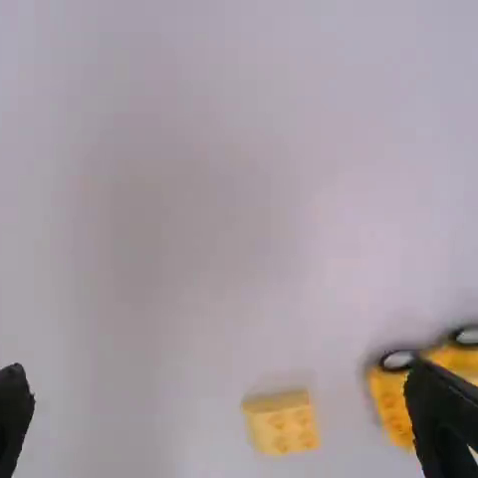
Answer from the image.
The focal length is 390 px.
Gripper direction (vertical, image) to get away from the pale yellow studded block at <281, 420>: up.
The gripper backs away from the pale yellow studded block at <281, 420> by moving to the left.
